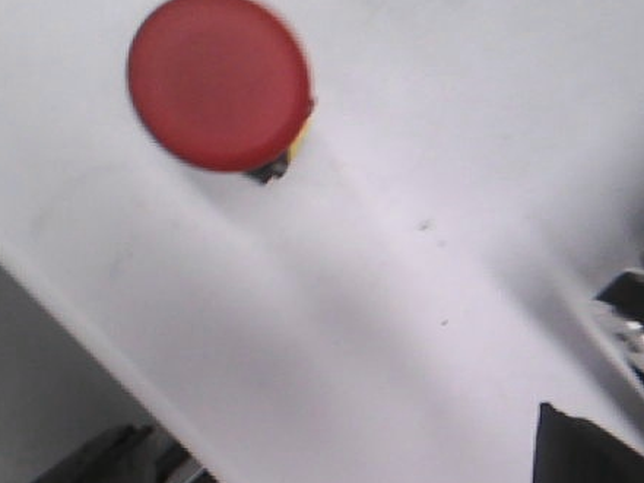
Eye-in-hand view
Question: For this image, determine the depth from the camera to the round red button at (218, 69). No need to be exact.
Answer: 15cm

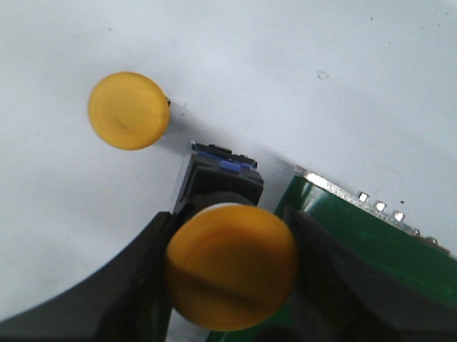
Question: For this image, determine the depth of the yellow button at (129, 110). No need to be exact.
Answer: 17cm

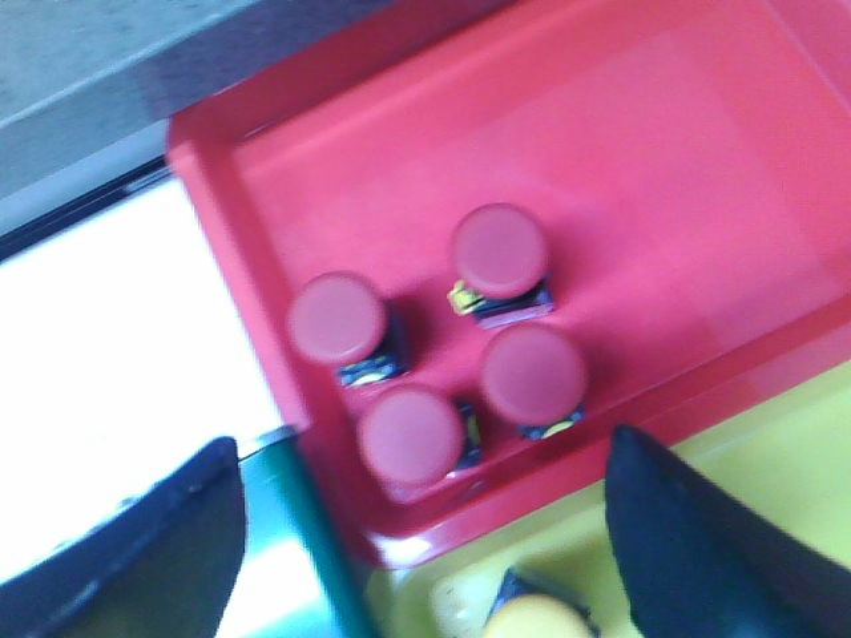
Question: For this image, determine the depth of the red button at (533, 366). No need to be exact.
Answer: 24cm

